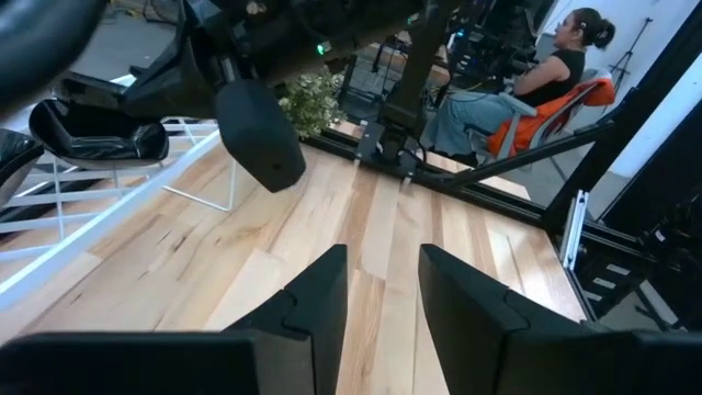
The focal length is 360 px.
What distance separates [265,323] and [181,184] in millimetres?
521

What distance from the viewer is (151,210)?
46.7cm

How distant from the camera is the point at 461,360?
0.076 metres

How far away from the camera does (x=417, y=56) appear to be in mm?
593

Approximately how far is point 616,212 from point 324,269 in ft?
11.166

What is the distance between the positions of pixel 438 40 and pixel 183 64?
47.3 centimetres

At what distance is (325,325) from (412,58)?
601mm

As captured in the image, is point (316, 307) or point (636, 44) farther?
point (636, 44)

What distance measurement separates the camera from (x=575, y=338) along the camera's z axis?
0.043 meters

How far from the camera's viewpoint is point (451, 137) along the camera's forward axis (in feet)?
7.106

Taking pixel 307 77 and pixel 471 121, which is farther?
pixel 471 121

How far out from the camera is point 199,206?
49.6 centimetres

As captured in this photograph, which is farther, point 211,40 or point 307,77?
point 307,77

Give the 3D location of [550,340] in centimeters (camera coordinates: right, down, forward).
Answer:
(2.7, 1.9, 4.8)

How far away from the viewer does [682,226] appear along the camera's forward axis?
70.0 cm

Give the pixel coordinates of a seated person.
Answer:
(559, 66)

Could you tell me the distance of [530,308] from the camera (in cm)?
6.6

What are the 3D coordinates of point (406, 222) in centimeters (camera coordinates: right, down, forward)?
(9.2, 3.6, 61.5)
